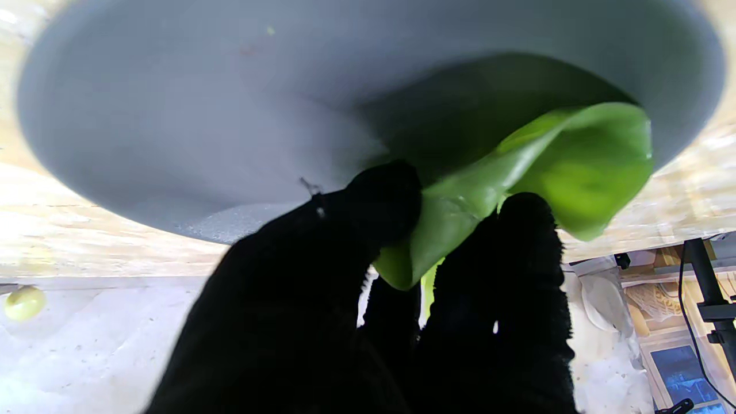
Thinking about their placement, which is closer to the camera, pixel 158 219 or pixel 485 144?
pixel 485 144

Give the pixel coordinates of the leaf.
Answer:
(535, 178)

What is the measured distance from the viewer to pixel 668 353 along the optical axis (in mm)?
1279

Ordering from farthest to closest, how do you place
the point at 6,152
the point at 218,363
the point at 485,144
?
the point at 6,152, the point at 485,144, the point at 218,363

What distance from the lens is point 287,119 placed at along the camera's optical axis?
8.3 centimetres

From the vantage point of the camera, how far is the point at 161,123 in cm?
7.5

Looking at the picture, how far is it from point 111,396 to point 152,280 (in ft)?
0.506

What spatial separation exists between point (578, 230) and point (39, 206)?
262mm

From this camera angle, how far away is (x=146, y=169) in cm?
9.3

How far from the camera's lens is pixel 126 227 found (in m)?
0.215

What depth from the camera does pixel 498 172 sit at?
3.45 inches

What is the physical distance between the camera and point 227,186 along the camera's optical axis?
115 mm

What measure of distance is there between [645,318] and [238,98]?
1848mm

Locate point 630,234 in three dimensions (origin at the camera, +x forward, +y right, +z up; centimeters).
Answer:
(30.2, 25.8, -2.2)

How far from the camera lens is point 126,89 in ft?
0.203

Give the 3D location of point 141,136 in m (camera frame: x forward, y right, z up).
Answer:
(0.078, -0.056, 0.019)

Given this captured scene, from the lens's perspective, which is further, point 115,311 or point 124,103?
point 115,311

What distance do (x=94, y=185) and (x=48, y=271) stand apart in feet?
1.374
